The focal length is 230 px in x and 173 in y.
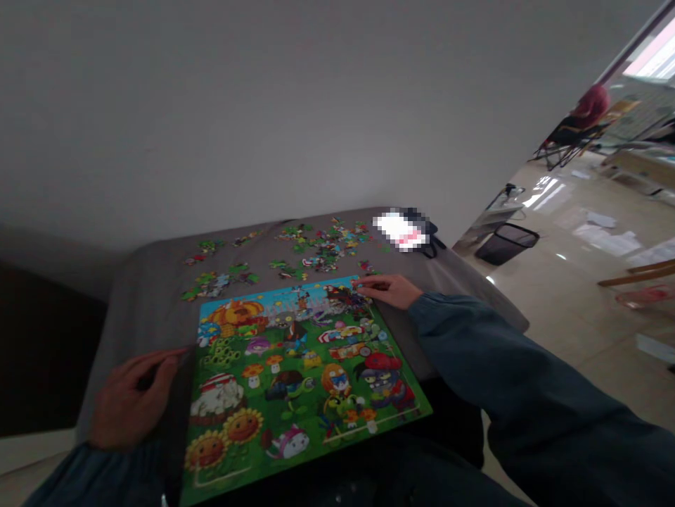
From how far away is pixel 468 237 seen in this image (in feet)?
6.730

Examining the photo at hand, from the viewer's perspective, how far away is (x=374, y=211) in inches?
24.72

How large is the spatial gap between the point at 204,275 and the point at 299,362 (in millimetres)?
287

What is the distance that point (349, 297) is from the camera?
0.433 meters

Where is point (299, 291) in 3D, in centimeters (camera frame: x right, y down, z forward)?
(-7.3, 9.9, 44.5)

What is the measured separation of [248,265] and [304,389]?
0.309 m

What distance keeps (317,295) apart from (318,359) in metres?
0.143

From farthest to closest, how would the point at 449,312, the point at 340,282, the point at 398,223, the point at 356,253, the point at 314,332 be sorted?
1. the point at 398,223
2. the point at 356,253
3. the point at 340,282
4. the point at 314,332
5. the point at 449,312

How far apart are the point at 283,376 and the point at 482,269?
5.139ft

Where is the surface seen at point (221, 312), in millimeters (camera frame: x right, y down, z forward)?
(-203, 138, 405)

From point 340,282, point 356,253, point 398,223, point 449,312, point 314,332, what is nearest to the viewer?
point 449,312

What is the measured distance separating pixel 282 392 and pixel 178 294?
11.53 inches

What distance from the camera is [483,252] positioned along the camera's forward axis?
1553 mm

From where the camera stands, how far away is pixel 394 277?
1.314 ft

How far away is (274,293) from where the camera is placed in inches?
17.37

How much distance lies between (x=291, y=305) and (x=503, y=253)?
59.35 inches

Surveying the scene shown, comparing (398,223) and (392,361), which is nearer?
(392,361)

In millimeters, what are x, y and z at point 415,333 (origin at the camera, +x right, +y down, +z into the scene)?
(131, 177, 368)

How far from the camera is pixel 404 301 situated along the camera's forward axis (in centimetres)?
37.7

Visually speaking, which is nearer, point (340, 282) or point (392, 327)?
point (392, 327)

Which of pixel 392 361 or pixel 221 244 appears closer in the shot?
pixel 392 361

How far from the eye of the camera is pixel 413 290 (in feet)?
1.247

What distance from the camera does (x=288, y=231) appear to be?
574mm
